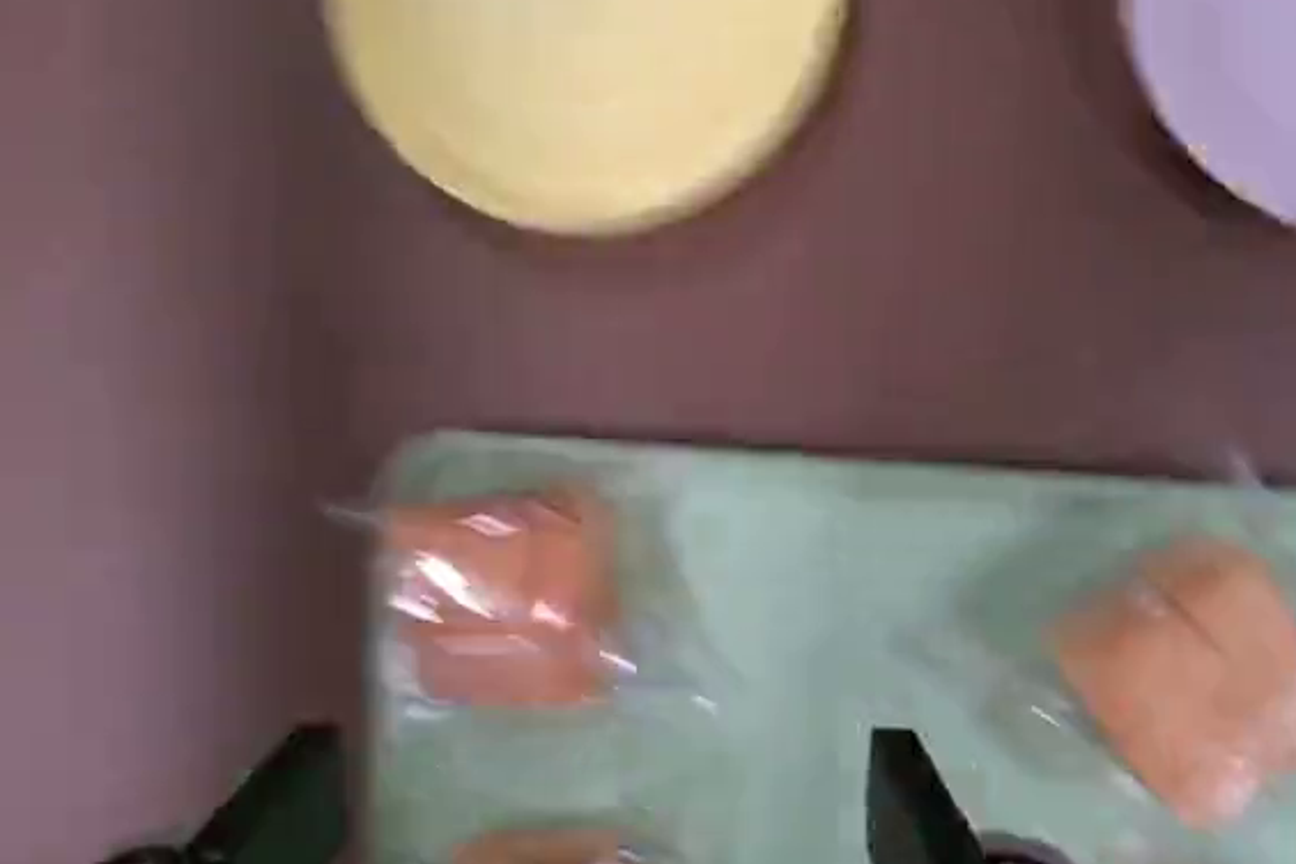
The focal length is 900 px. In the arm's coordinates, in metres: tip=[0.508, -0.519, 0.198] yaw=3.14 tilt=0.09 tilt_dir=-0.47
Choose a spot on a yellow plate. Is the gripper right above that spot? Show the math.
Yellow plate: pixel (587, 58)
Spot straight below the gripper: (685, 535)
Offset right in the image: about -0.036 m
Offset up in the image: about 0.182 m
Image right, in the arm's axes = (cos(yaw), sin(yaw)) = (cos(3.14), sin(3.14)) = (-1.000, 0.002)
Image up, in the arm's axes = (-sin(yaw), cos(yaw)) = (-0.002, -1.000)
Move = offset right * image right + offset up * image up = -0.036 * (-1.000, 0.002) + 0.182 * (-0.002, -1.000) = (0.036, -0.182) m
New position = tip + move = (0.508, -0.519) + (0.036, -0.182) = (0.544, -0.701) m
Distance to move = sqrt(0.036^2 + (-0.182)^2) = 0.186 m
Lined up (within 0.02 m)? 0.186 >= 0.02, so no
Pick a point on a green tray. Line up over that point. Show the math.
Green tray: pixel (855, 594)
Spot straight below the gripper: (685, 535)
Offset right in the image: about 0.067 m
Offset up in the image: about -0.023 m
Image right, in the arm's axes = (cos(yaw), sin(yaw)) = (cos(3.14), sin(3.14)) = (-1.000, 0.002)
Image up, in the arm's axes = (-sin(yaw), cos(yaw)) = (-0.002, -1.000)
Move = offset right * image right + offset up * image up = 0.067 * (-1.000, 0.002) + (-0.023) * (-0.002, -1.000) = (-0.067, 0.023) m
New position = tip + move = (0.508, -0.519) + (-0.067, 0.023) = (0.441, -0.496) m
Distance to move = sqrt((-0.067)^2 + 0.023^2) = 0.071 m
Lined up before the move (within 0.02 m)? 0.071 >= 0.02, so no
